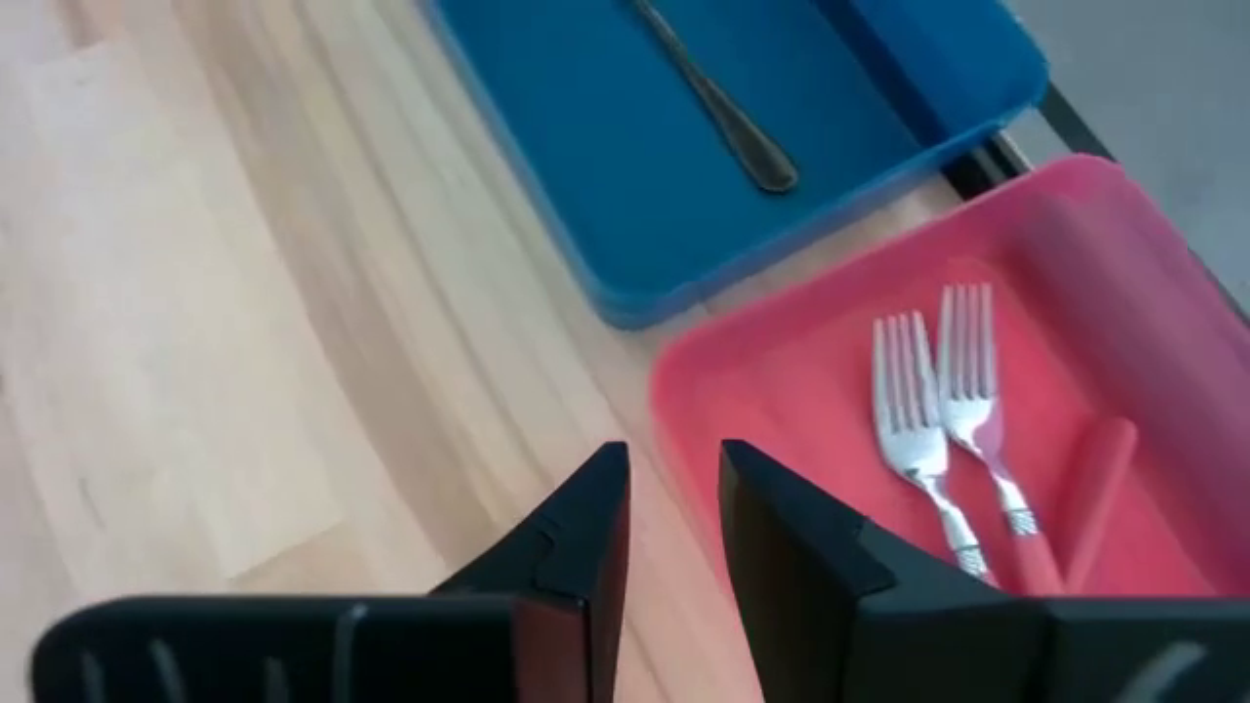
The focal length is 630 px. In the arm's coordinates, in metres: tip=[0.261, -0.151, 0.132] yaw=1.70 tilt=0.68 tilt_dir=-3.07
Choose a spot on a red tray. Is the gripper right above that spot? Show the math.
Red tray: pixel (1118, 323)
Spot straight below the gripper: (633, 516)
Gap right in the image ≈ 0.181 m
Gap up in the image ≈ 0.069 m
Image right, in the arm's axes = (cos(yaw), sin(yaw)) = (cos(1.70), sin(1.70)) = (-0.129, 0.992)
Image up, in the arm's axes = (-sin(yaw), cos(yaw)) = (-0.992, -0.129)
Move = gap right × image right + gap up × image up = 0.181 × (-0.129, 0.992) + 0.069 × (-0.992, -0.129) = (-0.092, 0.171) m
New position = tip + move = (0.261, -0.151) + (-0.092, 0.171) = (0.169, 0.020) m
Distance to move = √((-0.092)² + 0.171²) = 0.194 m
Lined up (within 0.02 m)? 0.194 ≥ 0.02, so no
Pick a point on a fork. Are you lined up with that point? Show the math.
Fork: pixel (909, 432)
Spot straight below the gripper: (633, 516)
Gap right in the image ≈ 0.109 m
Gap up in the image ≈ 0.032 m
Image right, in the arm's axes = (cos(yaw), sin(yaw)) = (cos(1.70), sin(1.70)) = (-0.129, 0.992)
Image up, in the arm's axes = (-sin(yaw), cos(yaw)) = (-0.992, -0.129)
Move = gap right × image right + gap up × image up = 0.109 × (-0.129, 0.992) + 0.032 × (-0.992, -0.129) = (-0.046, 0.104) m
New position = tip + move = (0.261, -0.151) + (-0.046, 0.104) = (0.215, -0.047) m
Distance to move = √((-0.046)² + 0.104²) = 0.114 m
Lined up (within 0.02 m)? 0.114 ≥ 0.02, so no
